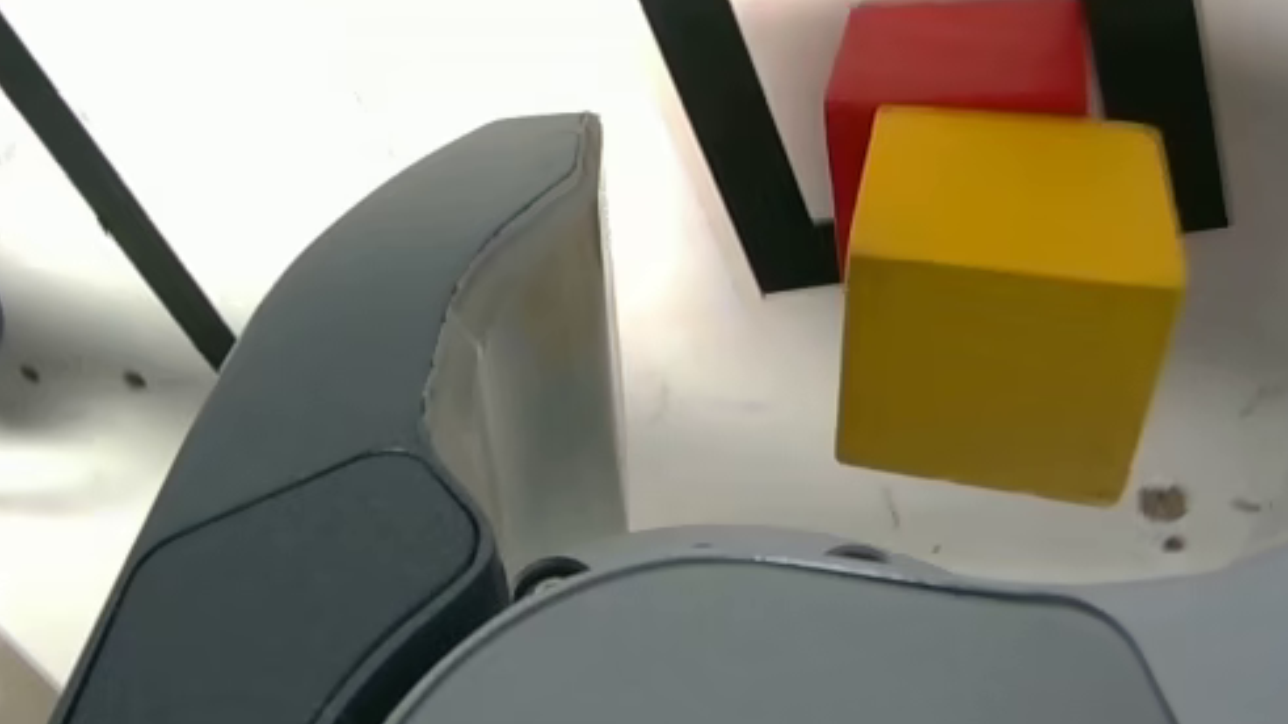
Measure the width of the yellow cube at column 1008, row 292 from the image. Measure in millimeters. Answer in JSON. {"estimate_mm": 41}
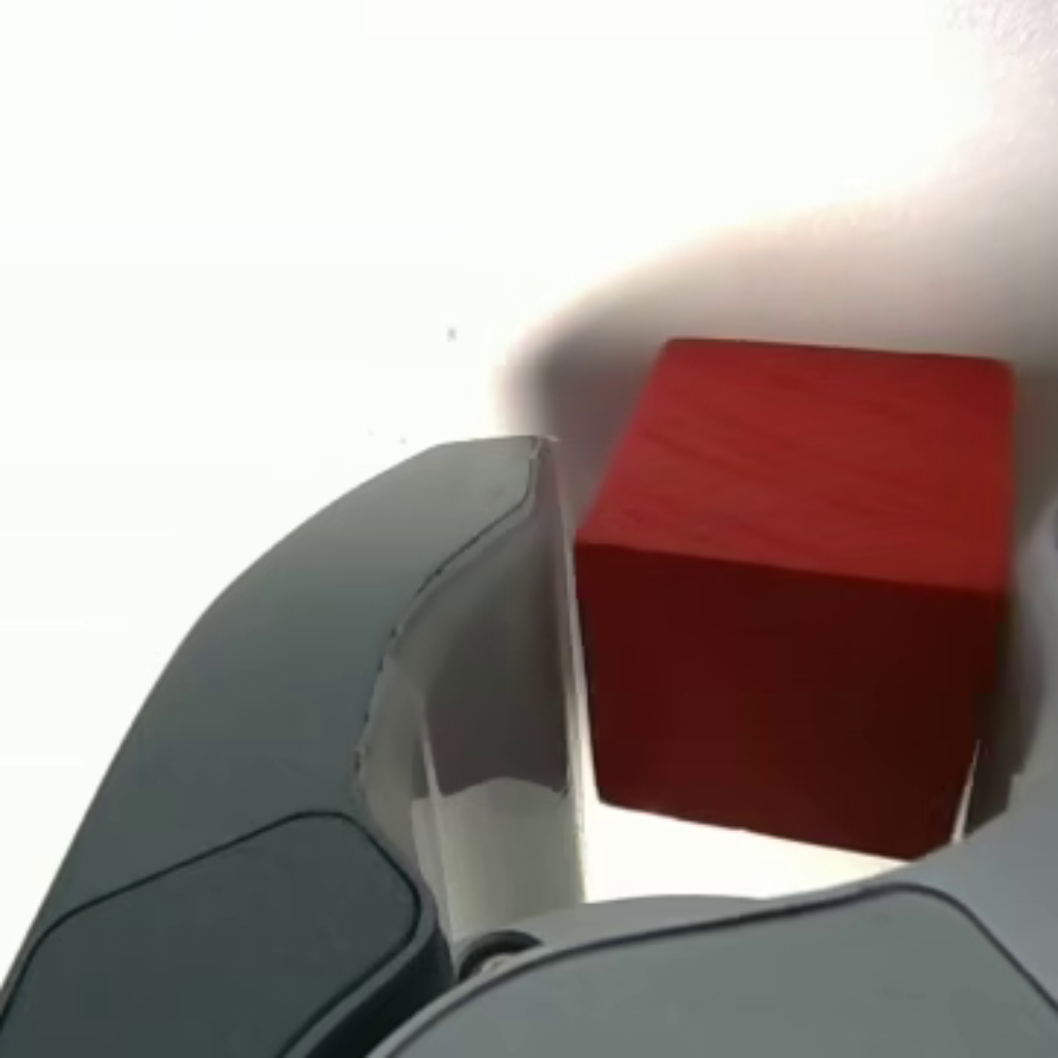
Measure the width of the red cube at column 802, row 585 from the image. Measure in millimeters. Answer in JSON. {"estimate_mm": 38}
